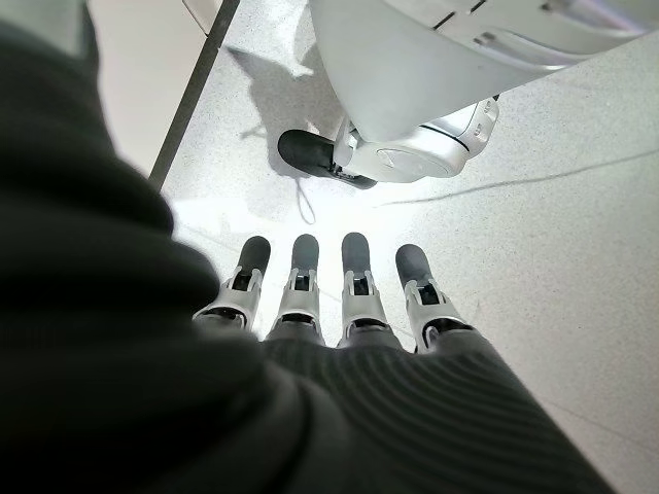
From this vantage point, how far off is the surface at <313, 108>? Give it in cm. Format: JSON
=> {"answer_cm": 48.9}
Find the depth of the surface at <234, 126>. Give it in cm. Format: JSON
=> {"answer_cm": 49.5}
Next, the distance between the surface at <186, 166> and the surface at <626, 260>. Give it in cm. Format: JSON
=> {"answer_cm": 74.5}
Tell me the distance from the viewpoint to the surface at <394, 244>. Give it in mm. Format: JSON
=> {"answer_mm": 512}
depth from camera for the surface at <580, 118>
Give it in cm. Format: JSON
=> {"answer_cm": 48.0}
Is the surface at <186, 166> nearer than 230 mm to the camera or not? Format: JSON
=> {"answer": false}
